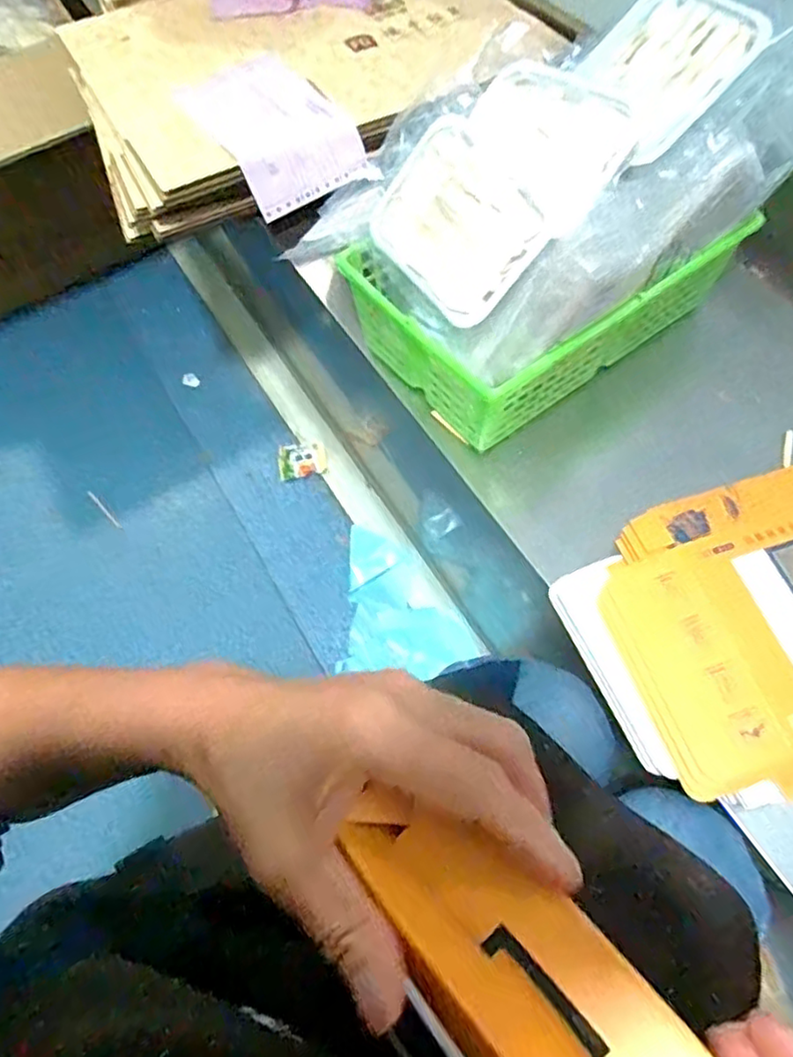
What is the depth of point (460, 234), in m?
0.51
